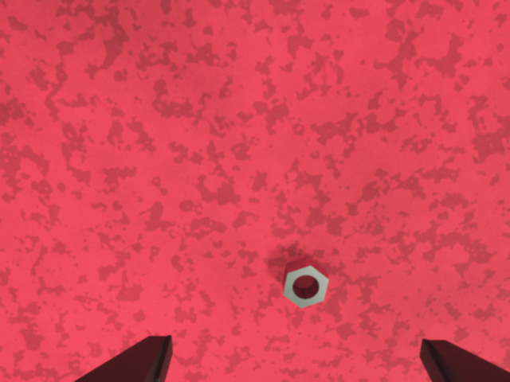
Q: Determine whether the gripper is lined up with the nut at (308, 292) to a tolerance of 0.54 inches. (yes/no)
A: No
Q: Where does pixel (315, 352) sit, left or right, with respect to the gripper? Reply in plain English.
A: Measured against the claw, pixel (315, 352) lies right.
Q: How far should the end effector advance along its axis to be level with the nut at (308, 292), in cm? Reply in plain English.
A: Along where the gripper points, the separation between its tips and the nut at (308, 292) is 6.1 centimetres.
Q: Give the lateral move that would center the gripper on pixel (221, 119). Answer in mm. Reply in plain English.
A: The left-right offset of pixel (221, 119) with respect to the end effector is 23 millimetres to the left.
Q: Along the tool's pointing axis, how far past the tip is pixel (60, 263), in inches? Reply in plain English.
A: In the gripper's forward direction, the gap from the tips to pixel (60, 263) measures 2.5 inches.
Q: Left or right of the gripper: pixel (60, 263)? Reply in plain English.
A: Relative to the end effector, pixel (60, 263) falls on the left.
